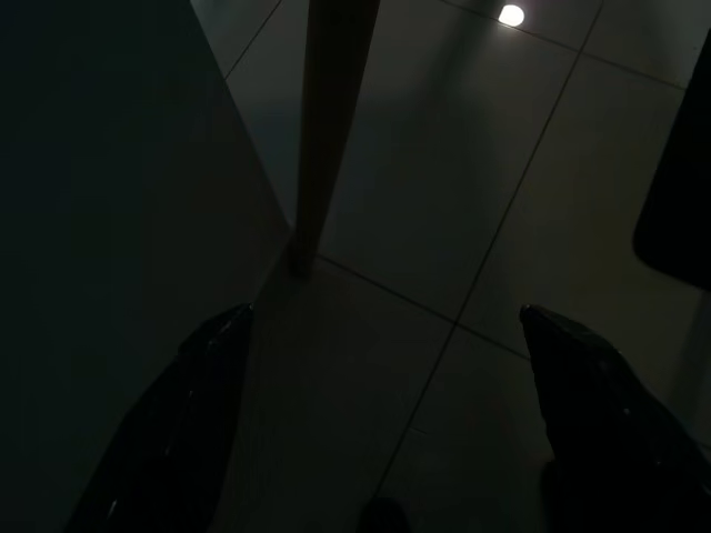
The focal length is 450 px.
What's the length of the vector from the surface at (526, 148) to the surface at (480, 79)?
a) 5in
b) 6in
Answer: b) 6in
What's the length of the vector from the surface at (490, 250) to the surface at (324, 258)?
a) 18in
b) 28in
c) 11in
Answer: c) 11in
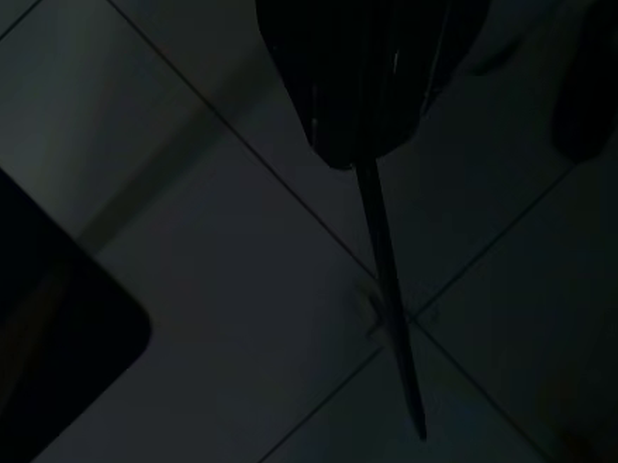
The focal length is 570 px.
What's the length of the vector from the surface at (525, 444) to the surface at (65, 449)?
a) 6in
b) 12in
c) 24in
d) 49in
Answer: c) 24in
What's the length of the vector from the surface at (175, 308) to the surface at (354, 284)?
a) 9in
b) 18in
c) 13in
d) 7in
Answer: a) 9in
